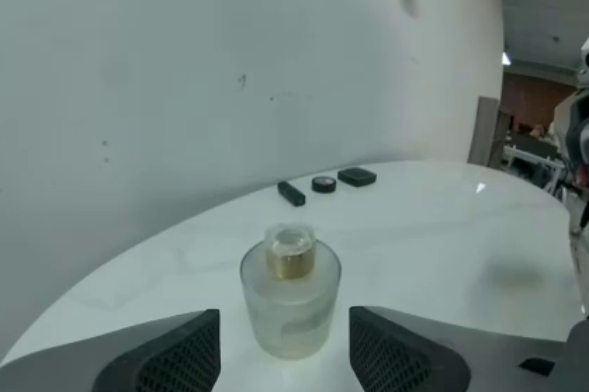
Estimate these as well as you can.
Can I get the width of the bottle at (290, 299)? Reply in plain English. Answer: Edge to edge, the bottle at (290, 299) spans 0.058 meters.
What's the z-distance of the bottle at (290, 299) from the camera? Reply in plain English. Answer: The bottle at (290, 299) has a depth from the camera of 0.115 meters.
